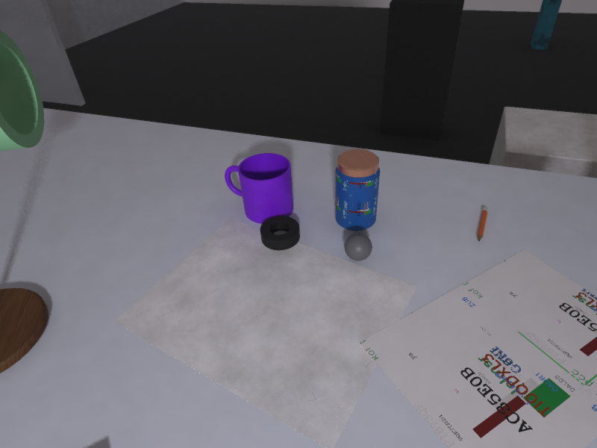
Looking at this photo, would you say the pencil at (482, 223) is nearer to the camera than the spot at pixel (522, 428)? No
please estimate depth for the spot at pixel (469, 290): In this image, the depth of the spot at pixel (469, 290) is roughly 561 mm.
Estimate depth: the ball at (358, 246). The distance from the camera to the ball at (358, 246) is 590 mm.
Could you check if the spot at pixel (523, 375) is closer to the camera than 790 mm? Yes
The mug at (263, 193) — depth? The photo places the mug at (263, 193) at a depth of 654 mm.
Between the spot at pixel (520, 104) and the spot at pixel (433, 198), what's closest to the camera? Of the spot at pixel (433, 198) and the spot at pixel (520, 104), the one nearer the lens is the spot at pixel (433, 198).
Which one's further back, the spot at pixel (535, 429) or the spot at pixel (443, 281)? Checking the spot at pixel (535, 429) against the spot at pixel (443, 281), the farther from the camera turns out to be the spot at pixel (443, 281).
